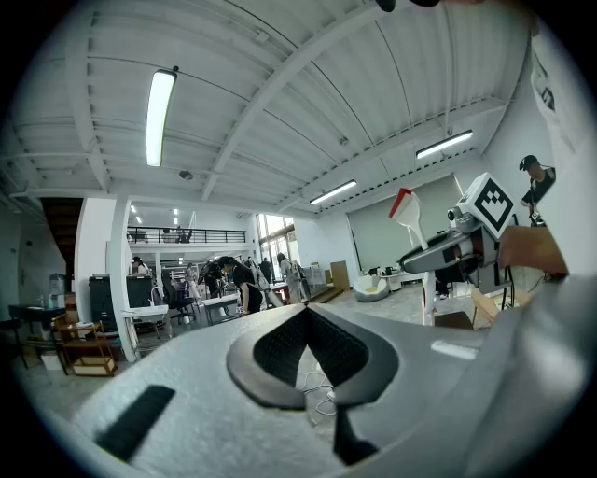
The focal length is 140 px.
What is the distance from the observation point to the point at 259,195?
321.9cm

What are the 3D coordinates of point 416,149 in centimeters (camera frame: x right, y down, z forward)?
(234.9, -180.3, 213.9)

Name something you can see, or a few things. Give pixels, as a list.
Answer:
- white cable (330,394)

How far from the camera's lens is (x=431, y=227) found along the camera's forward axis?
3.050m

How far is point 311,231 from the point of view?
5456mm

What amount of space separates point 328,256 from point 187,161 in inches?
184.82

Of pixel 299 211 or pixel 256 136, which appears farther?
pixel 299 211

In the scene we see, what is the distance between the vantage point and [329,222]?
5.005 metres

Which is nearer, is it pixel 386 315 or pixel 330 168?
pixel 386 315

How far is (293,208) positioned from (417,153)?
347.7 cm

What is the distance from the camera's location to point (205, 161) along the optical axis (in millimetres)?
1777

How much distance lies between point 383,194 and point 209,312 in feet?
16.832

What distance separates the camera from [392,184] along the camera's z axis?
3502 mm

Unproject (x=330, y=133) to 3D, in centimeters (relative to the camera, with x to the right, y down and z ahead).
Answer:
(41.3, -151.0, 174.3)

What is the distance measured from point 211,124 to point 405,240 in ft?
16.396

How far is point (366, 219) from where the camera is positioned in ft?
14.513

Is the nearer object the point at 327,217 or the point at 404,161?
the point at 404,161

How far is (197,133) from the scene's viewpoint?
4.146 feet
